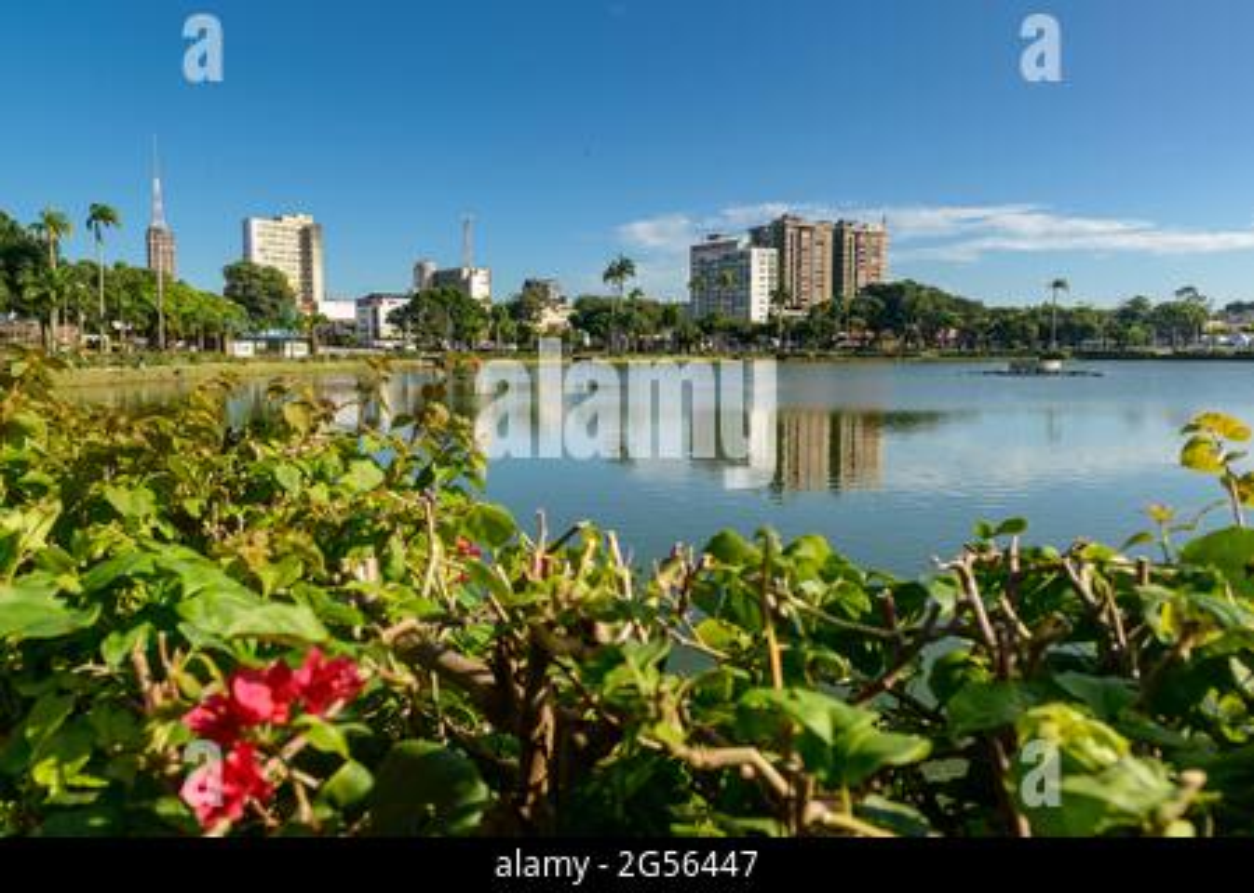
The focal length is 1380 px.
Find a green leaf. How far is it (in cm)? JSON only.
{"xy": [249, 618], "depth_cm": 75.4}
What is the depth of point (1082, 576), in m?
0.771
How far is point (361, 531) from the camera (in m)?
0.817
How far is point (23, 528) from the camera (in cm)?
78.5
